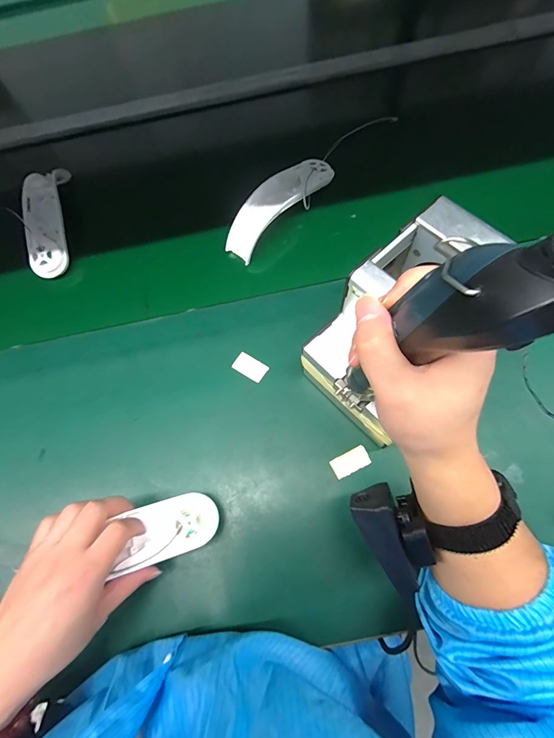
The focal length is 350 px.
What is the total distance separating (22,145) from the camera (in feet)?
1.98

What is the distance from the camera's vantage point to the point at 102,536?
0.30 m

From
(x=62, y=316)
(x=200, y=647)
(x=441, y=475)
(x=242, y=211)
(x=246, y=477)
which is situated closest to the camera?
(x=441, y=475)

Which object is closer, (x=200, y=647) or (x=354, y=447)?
(x=200, y=647)

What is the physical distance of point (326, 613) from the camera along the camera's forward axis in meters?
0.34

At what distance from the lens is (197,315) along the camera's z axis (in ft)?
1.47

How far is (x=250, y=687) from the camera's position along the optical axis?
0.26m

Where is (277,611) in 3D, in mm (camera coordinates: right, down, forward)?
(1, 238, 342)

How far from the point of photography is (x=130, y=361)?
1.450ft

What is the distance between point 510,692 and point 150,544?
0.945 feet

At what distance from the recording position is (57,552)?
285 mm

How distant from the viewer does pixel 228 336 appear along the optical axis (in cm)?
44.0

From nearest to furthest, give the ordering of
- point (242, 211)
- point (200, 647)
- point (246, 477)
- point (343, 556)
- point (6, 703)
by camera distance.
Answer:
point (6, 703)
point (200, 647)
point (343, 556)
point (246, 477)
point (242, 211)

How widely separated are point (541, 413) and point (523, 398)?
2.3cm

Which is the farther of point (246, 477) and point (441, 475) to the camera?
point (246, 477)

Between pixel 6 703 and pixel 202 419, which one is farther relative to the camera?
pixel 202 419

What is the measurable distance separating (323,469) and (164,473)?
0.599ft

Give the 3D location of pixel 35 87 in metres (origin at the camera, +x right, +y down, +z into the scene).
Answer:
(-0.598, -0.698, 0.861)

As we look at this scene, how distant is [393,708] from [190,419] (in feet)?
1.24

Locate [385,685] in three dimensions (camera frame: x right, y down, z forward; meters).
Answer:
(0.122, 0.357, 0.392)

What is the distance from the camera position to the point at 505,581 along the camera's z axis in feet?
0.73

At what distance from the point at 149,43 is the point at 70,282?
686 millimetres

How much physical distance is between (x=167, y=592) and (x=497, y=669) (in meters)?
0.29
